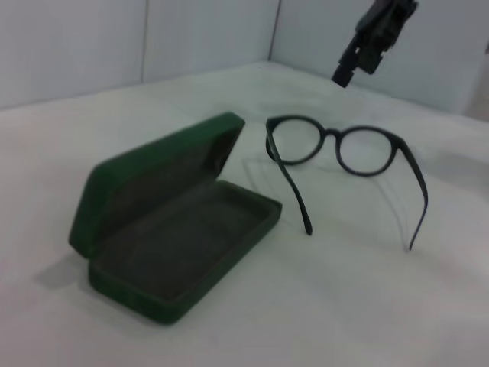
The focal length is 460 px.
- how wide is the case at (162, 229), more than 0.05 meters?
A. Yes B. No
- A
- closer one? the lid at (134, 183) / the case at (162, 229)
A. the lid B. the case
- A
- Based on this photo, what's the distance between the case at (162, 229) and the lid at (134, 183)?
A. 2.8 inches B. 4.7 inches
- A
